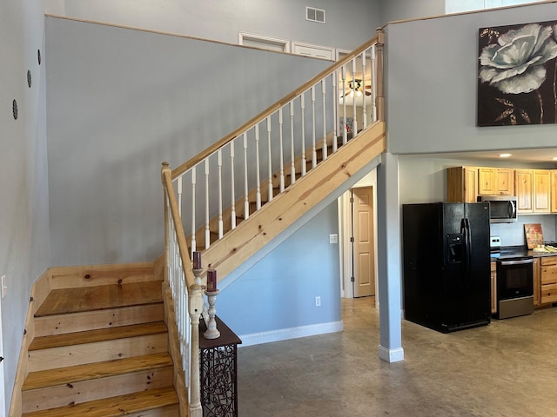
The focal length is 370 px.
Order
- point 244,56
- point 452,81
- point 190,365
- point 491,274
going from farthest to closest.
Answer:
point 491,274
point 244,56
point 452,81
point 190,365

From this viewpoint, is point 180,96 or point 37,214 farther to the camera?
point 180,96

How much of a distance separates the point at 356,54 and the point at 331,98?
1.20 meters

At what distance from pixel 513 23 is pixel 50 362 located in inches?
191

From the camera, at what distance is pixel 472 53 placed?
3.68 metres

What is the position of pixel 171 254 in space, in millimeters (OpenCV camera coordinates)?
(-843, 358, 2920)

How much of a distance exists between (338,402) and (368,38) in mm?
5740

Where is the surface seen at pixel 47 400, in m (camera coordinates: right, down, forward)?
(-1.46, 1.21, 2.35)

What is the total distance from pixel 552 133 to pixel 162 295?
3908 millimetres

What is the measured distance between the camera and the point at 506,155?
16.9 ft

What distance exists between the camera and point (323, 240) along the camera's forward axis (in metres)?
4.82

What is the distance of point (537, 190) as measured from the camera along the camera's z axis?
598cm

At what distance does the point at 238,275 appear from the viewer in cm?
321

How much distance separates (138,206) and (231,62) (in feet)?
6.44

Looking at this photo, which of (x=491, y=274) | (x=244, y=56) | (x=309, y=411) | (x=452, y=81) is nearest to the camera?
(x=309, y=411)

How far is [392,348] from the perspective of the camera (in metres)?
3.88

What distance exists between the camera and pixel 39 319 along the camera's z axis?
2.69m

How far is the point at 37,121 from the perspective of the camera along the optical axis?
10.3 feet

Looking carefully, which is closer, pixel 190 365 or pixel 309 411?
pixel 190 365

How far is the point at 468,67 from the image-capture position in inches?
145

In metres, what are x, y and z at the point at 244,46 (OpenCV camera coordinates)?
(-0.40, -1.91, 4.38)

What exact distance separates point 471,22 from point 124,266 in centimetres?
421

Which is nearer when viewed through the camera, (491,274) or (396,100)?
(396,100)
